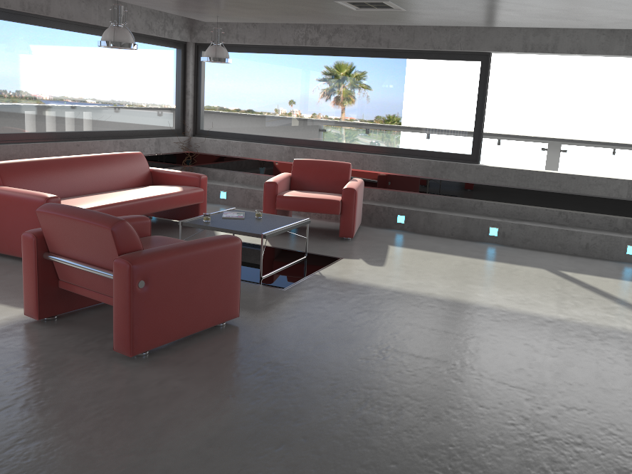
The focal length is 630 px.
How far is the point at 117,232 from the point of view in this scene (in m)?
3.97

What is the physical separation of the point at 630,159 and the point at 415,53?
4.04m

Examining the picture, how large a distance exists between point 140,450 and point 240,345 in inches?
54.6

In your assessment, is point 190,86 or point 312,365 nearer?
point 312,365

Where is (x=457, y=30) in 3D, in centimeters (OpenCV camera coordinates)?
(189, -276, 831)

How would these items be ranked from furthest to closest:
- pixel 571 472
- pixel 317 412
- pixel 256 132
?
pixel 256 132 > pixel 317 412 > pixel 571 472

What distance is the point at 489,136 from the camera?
1065cm

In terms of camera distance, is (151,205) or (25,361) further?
(151,205)

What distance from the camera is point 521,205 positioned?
837 centimetres

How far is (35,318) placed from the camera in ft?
14.9

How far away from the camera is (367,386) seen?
12.7 ft

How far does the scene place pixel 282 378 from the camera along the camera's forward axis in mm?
3915

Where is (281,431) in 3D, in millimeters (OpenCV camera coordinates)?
(-178, 1007, 3294)

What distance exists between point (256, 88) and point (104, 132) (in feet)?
8.03

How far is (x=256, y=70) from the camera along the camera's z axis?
986cm

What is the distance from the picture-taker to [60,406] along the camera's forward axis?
3.44 m

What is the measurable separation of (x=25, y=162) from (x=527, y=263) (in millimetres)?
5574

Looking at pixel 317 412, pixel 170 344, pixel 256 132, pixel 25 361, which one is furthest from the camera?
pixel 256 132

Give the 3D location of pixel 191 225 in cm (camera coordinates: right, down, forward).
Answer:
(-122, -11, 625)

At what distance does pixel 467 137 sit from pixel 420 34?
155cm

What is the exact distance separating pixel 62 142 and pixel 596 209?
6822 mm

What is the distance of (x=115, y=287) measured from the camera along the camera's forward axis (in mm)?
3970

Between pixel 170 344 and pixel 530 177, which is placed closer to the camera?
pixel 170 344
